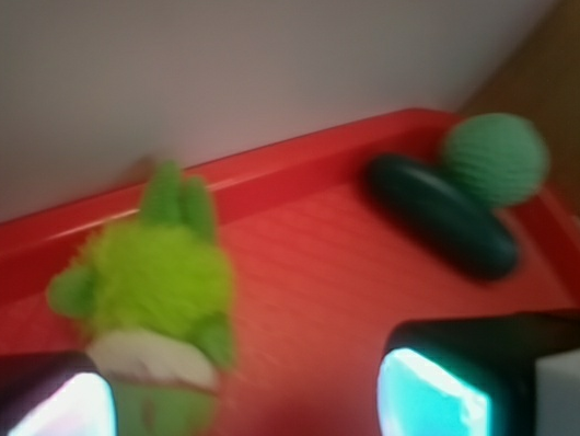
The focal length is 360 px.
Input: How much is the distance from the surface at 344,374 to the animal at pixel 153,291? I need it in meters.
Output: 0.071
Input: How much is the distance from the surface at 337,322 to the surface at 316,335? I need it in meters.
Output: 0.010
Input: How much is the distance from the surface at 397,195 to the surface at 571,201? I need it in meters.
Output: 0.095
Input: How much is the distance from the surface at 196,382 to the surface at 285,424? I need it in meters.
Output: 0.042
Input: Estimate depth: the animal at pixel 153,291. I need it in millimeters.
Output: 88
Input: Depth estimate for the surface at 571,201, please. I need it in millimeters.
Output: 176
